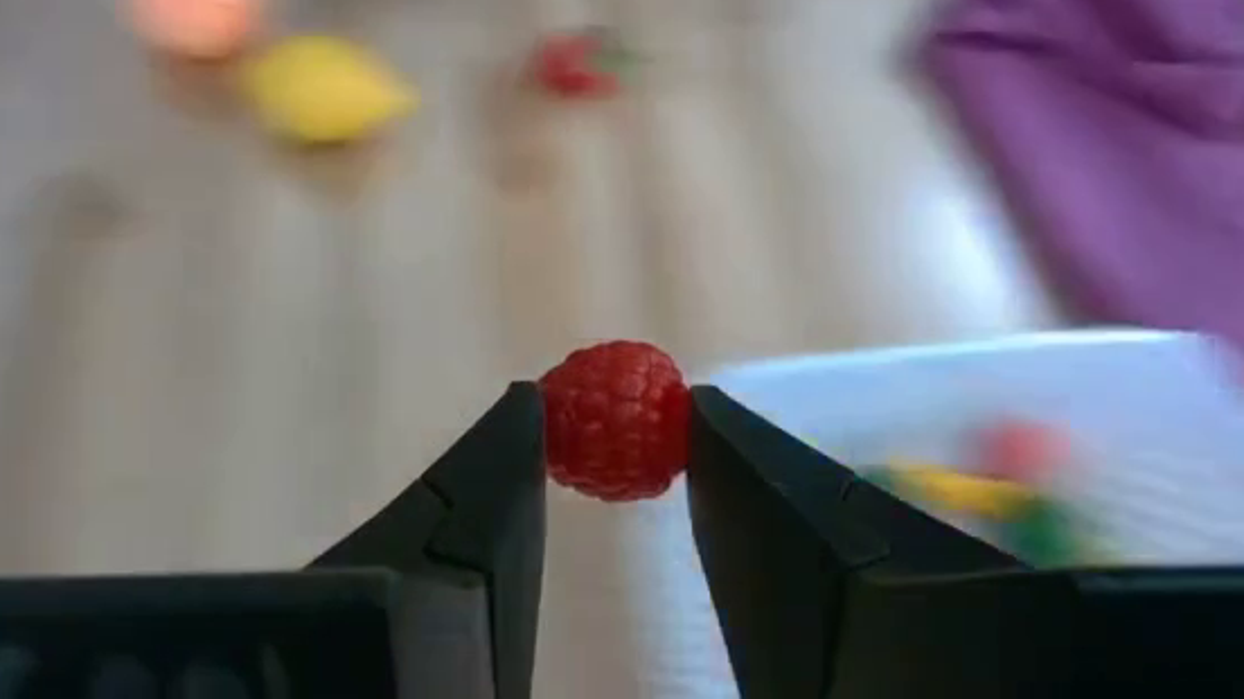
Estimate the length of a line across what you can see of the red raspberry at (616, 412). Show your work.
Actual size: about 2.3 cm
Endpoints: (612, 341), (623, 498)
Size in pixels = sqrt((623 - 612)^2 + (498 - 341)^2) = 157 px
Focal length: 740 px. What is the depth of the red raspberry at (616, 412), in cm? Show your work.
Distance from the camera = focal length * actual size / size in pixels = 740 * 2.3 / 157 = 10.8 cm
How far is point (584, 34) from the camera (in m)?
0.341
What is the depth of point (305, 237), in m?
0.289
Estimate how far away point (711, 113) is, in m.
0.362
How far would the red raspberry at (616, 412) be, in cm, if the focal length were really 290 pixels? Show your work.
Distance from the camera = focal length * actual size / size in pixels = 290 * 2.3 / 157 = 4.2 cm
